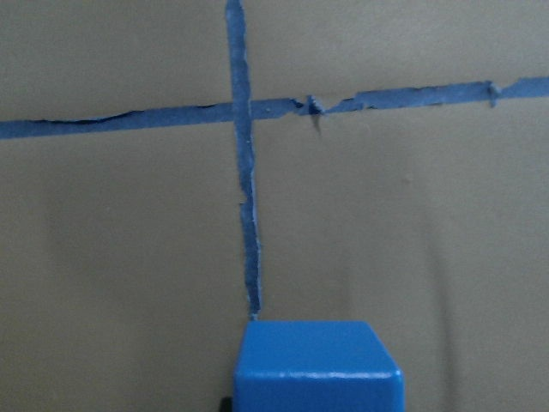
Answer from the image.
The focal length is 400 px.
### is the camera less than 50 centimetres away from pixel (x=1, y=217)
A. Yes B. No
A.

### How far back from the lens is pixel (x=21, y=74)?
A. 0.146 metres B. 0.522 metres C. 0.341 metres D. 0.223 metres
D.

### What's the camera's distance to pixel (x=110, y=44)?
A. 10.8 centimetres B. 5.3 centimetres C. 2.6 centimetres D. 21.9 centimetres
D.

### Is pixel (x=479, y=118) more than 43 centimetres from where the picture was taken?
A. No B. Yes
A.

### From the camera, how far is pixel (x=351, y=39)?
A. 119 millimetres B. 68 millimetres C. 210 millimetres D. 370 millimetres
C.

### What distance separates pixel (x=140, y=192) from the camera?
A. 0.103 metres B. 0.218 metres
B.

